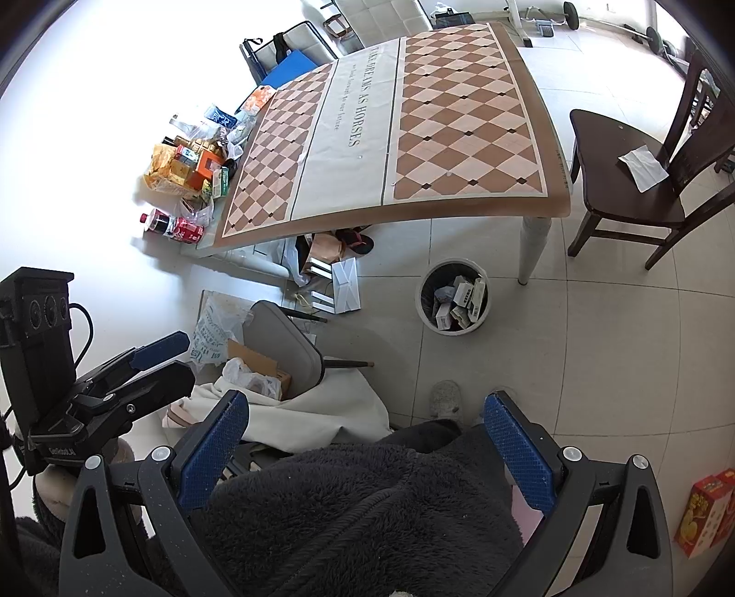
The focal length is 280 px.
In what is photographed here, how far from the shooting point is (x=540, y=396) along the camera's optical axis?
0.878 metres

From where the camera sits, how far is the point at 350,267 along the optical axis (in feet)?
4.384

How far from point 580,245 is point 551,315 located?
287mm

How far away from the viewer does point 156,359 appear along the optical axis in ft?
0.579

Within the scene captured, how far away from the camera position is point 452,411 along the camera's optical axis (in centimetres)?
101.1

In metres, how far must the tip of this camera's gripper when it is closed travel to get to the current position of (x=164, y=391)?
0.099

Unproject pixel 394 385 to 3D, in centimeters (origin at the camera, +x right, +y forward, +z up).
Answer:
(11.1, 115.7, -31.2)

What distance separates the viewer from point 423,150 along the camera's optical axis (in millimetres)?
458

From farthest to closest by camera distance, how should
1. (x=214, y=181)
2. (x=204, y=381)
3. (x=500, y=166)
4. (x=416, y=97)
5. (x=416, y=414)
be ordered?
(x=416, y=414) → (x=204, y=381) → (x=214, y=181) → (x=416, y=97) → (x=500, y=166)

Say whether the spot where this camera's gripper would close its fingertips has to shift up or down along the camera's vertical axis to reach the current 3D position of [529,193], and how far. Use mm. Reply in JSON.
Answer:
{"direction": "up", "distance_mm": 217}

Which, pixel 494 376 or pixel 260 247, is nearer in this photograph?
pixel 494 376

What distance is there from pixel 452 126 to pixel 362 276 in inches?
36.35

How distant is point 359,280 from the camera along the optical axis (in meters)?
1.322

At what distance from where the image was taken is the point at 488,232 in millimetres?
1073

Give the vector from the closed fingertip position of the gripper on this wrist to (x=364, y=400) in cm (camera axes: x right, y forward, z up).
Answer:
(-1.5, 87.1, -28.9)

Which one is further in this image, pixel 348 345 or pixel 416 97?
pixel 348 345

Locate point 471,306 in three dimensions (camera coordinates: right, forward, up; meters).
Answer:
(0.315, 0.833, 0.013)

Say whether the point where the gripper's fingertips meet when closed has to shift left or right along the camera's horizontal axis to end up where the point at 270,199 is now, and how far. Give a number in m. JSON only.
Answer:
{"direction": "left", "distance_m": 0.240}

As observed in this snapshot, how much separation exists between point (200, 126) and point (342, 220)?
0.874m

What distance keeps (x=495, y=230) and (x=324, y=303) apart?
2.689ft

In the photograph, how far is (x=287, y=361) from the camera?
883 millimetres

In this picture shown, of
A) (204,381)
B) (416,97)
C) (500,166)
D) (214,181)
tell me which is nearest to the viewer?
(500,166)

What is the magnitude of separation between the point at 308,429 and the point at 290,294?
862 millimetres

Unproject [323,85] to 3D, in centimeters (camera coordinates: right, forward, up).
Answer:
(-13.7, 65.5, 68.8)

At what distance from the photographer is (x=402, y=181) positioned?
46.7 centimetres

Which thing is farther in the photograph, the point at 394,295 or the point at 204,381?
the point at 394,295

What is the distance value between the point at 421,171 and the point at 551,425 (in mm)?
969
